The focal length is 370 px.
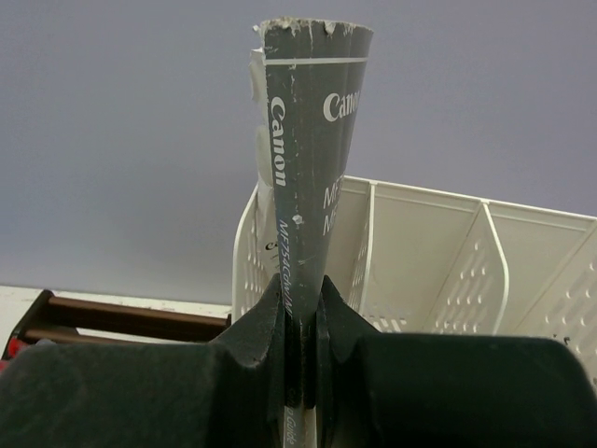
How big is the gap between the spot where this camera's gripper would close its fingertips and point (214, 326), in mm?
210

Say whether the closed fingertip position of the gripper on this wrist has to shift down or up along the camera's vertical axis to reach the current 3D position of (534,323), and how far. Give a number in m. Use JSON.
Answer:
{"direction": "down", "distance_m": 0.063}

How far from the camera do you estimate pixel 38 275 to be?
0.486 meters

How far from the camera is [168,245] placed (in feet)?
1.433

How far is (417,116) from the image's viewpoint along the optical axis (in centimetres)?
32.1

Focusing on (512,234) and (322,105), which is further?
(512,234)

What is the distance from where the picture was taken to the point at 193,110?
0.330 meters

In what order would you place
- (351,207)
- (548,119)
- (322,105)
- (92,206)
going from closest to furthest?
1. (322,105)
2. (351,207)
3. (548,119)
4. (92,206)

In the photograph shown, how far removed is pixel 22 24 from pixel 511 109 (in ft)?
1.343

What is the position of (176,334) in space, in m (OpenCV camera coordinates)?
(-0.115, 0.099, 0.333)

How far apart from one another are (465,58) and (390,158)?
4.02 inches

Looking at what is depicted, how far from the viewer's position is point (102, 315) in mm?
335

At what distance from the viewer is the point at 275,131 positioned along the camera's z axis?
7.9 cm

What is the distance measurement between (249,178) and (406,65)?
0.178 meters

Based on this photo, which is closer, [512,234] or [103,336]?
[512,234]

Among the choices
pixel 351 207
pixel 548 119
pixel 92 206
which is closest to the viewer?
pixel 351 207

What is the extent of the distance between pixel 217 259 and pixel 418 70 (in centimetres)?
29.9

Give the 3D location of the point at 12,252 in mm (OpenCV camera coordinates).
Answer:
(-370, 33, 461)

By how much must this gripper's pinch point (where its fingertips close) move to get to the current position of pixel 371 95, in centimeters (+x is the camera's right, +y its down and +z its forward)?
(6.1, -13.5, 16.4)

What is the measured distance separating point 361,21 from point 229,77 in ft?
0.381

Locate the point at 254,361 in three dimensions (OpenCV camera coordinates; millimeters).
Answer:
(-9, 24, 65)

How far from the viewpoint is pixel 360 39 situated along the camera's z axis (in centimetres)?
7.7

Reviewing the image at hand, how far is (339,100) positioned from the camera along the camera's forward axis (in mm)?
78

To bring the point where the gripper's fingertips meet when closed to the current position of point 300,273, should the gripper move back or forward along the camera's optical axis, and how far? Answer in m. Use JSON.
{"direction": "back", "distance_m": 0.054}

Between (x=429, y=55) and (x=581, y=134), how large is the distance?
0.161 meters

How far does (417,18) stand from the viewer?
273 mm

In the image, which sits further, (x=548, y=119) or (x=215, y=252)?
(x=215, y=252)
